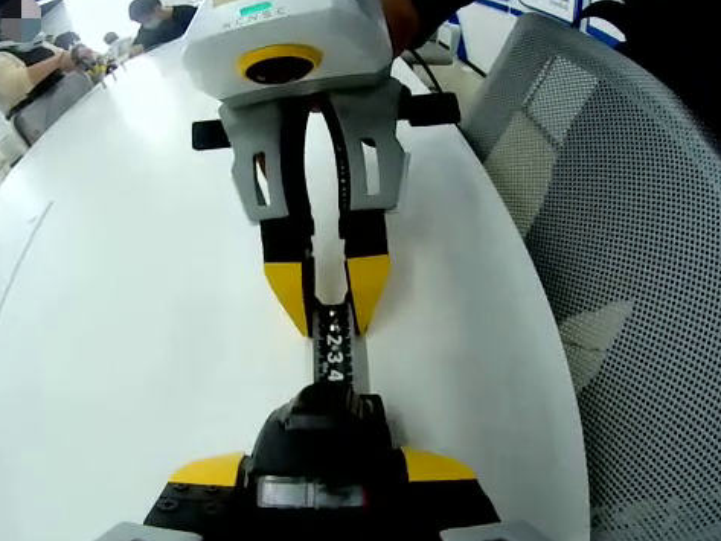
[request] How far back from the lens is the spot at (70, 409) in centimetres? Write numbers in words.
[reply] Fifteen centimetres.
[request] The spot at (509, 142) or the spot at (339, 314): which one is nearer the camera?
[reply] The spot at (339, 314).
[request] Report the depth difference of the spot at (191, 90) with respect to the spot at (538, 396). [centimetres] Write numbers in words.
[reply] Thirty-two centimetres.
[request] Checking: how far is the spot at (421, 357) from my camera right now in centimetres? Write numbers in words.
[reply] Eighteen centimetres.
[request] Distance of the spot at (538, 95) relative to the spot at (70, 409) in centimetres? Write numbers in words.
[reply] Forty-seven centimetres.
